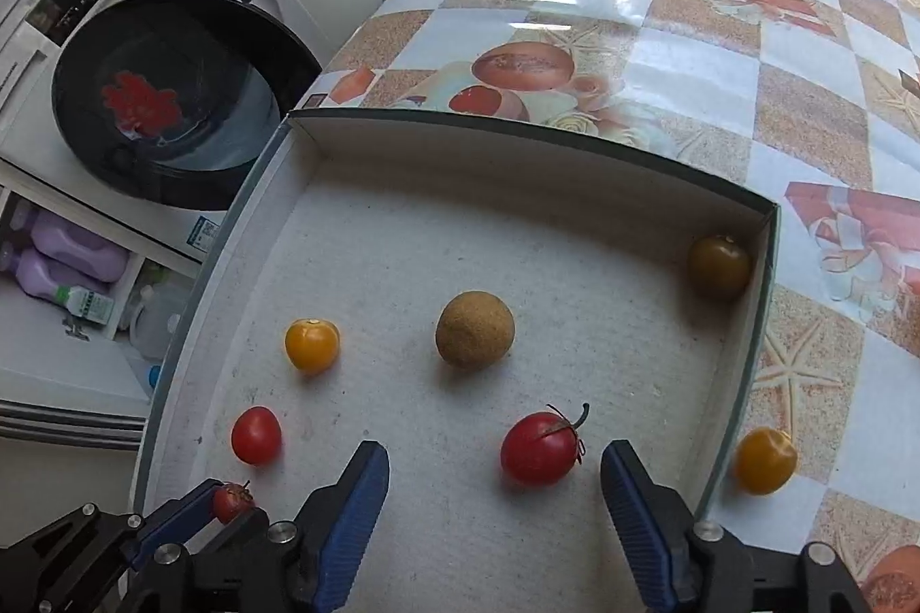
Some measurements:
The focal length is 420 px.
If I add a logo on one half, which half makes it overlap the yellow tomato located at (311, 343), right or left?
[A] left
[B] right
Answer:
[A] left
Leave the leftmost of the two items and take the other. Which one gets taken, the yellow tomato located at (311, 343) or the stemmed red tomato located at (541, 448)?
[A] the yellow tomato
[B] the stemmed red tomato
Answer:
[B] the stemmed red tomato
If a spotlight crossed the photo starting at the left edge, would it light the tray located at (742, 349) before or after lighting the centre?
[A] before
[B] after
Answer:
[B] after
